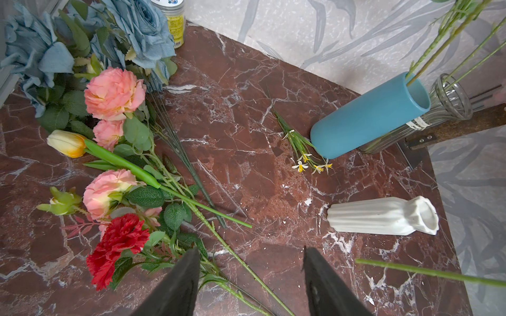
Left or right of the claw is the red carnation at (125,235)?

Confirmed: left.

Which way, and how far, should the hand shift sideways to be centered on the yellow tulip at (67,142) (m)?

That's 0.263 meters to the left.

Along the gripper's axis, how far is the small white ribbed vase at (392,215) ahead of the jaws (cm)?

Something like 15.6 centimeters.

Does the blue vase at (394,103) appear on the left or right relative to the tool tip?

Going by the photo, right.

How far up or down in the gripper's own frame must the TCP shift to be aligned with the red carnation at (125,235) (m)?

In the tool frame, the vertical correction needed to align with the red carnation at (125,235) is 0.077 meters down.

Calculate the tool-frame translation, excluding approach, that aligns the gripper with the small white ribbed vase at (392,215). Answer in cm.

Move 23.1 centimeters to the right and 12.3 centimeters down.

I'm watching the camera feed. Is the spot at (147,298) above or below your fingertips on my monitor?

The spot at (147,298) appears below the fingertips in the image.

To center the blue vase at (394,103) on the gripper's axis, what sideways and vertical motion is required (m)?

Aligning the claw with the blue vase at (394,103) in the end effector's frame takes 0.237 meters to the right and 0.030 meters up.

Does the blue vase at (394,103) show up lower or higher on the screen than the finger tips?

The blue vase at (394,103) is higher in the image.

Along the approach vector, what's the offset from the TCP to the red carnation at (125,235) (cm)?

Around 8.0 centimeters forward.

